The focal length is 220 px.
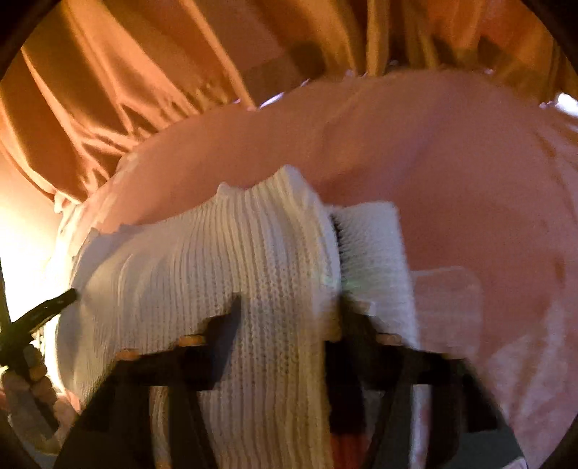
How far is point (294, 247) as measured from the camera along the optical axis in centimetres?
11.9

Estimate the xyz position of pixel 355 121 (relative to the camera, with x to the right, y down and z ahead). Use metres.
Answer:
(0.082, -0.143, 0.238)

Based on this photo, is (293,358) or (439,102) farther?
(439,102)

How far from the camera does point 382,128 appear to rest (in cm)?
21.8

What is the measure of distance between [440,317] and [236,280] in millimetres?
136

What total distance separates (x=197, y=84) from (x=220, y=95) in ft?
0.174

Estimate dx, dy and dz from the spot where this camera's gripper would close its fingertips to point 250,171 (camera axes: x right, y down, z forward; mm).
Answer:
(-47, -117, 129)

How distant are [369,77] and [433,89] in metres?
0.106

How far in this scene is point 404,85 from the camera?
0.242m

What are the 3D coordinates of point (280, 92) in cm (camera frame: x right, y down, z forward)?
(-1.3, -23.8, 30.8)

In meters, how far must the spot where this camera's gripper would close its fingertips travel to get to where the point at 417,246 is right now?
0.103

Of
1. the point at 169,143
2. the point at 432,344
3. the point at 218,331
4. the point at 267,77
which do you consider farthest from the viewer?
the point at 169,143

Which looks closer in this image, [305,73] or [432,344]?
[432,344]

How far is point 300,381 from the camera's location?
8.9 cm

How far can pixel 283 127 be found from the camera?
27.6cm

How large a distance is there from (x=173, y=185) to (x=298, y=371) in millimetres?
309

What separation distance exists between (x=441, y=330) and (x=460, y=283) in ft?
0.123

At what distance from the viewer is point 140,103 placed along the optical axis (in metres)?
0.315

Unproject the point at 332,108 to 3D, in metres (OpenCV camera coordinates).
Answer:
(0.060, -0.179, 0.264)

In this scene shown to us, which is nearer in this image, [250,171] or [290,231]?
[290,231]

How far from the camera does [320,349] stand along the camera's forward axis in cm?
9.3

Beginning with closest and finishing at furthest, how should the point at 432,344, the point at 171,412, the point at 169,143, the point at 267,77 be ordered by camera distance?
the point at 171,412 → the point at 432,344 → the point at 267,77 → the point at 169,143

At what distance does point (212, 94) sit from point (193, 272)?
364mm

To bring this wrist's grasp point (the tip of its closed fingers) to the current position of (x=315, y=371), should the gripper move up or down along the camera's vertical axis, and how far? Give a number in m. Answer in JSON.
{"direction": "down", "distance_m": 0.024}

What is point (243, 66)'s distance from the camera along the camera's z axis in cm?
24.3

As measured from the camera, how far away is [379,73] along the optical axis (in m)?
0.264

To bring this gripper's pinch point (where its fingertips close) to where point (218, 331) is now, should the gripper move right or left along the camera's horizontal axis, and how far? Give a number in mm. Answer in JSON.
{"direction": "left", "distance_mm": 30}
